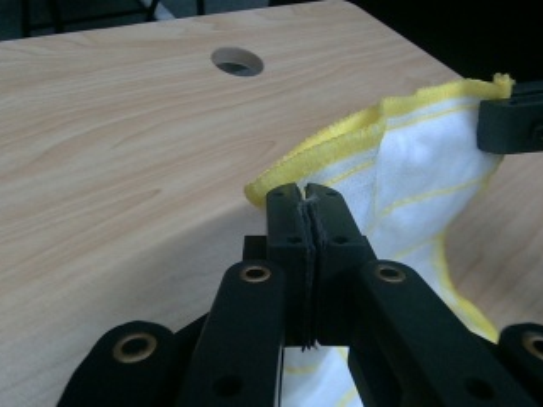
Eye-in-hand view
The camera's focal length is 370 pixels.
Say which is more distant from the camera: the cloth at (416, 170) or pixel (209, 144).

pixel (209, 144)

What distance separates pixel (67, 245) from the camera in centimetres? Digits only.

19.3

What's the camera's distance to pixel (11, 107) in centimetres? Digits only.

24.4

What's the distance to pixel (418, 22) from the camera position in centimetres? Digits only.

54.0

